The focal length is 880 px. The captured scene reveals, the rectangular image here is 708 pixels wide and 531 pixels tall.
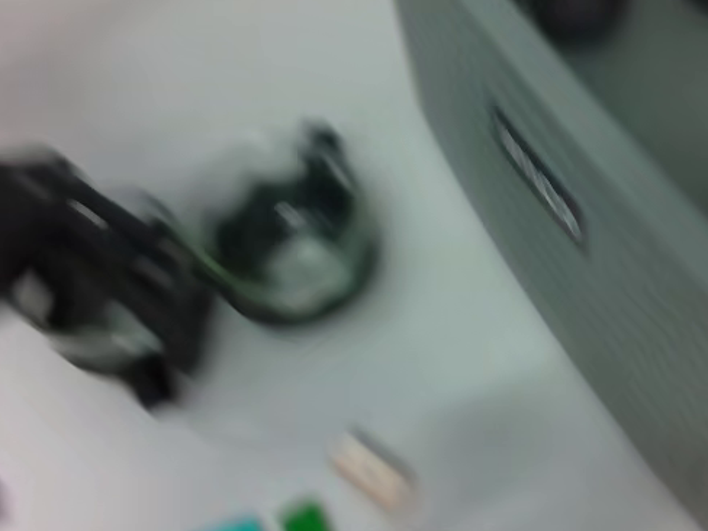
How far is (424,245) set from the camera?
0.400m

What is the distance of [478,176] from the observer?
35.9 centimetres

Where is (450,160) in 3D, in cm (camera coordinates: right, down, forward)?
(4.5, -4.9, 40.4)

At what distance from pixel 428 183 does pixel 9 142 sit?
0.759 feet

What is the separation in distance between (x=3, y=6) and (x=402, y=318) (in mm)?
334

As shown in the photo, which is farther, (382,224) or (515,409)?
(382,224)

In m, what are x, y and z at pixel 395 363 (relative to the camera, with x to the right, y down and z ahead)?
(0.018, 0.042, 0.373)

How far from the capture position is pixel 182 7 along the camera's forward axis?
20.25 inches

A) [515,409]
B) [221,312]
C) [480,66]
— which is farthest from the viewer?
[221,312]

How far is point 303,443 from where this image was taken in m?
0.363

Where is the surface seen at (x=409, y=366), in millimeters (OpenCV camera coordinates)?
(24, 43, 371)

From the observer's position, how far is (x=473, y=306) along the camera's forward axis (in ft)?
1.242

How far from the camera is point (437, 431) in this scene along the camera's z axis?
1.160 ft

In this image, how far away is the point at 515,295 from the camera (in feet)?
1.235

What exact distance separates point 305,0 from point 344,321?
20.6cm

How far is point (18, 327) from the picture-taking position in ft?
1.387

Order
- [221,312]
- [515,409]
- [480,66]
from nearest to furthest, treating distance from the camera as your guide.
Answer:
[480,66] < [515,409] < [221,312]

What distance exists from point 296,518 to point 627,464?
5.05 inches

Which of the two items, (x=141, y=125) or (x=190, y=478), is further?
(x=141, y=125)

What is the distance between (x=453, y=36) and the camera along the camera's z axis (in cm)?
30.0

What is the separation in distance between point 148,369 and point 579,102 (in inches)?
8.52

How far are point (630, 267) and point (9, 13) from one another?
0.436 meters

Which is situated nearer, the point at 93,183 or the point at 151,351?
the point at 151,351
